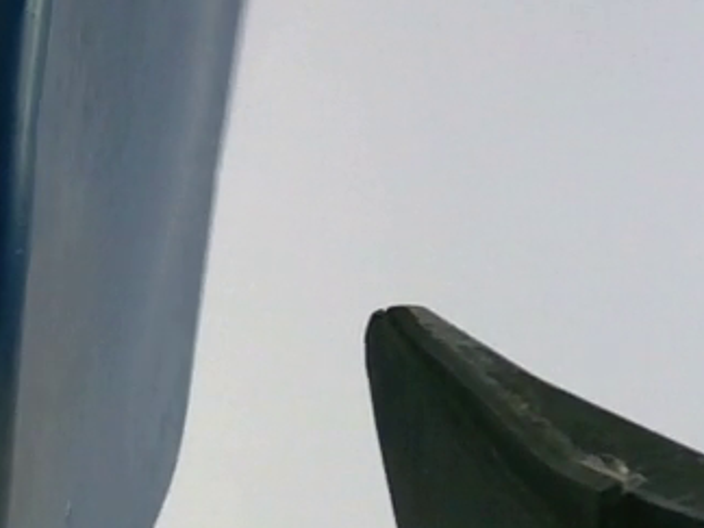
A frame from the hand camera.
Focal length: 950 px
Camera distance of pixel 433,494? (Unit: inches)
About 4.8 in.

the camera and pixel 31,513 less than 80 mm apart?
No.

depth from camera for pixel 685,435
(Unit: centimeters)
About 54.7 cm.

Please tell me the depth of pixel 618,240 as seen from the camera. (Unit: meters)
About 0.548 m.

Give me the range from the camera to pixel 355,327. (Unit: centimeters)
About 55.0 cm.

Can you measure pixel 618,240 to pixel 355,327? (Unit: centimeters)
About 15.0 cm.

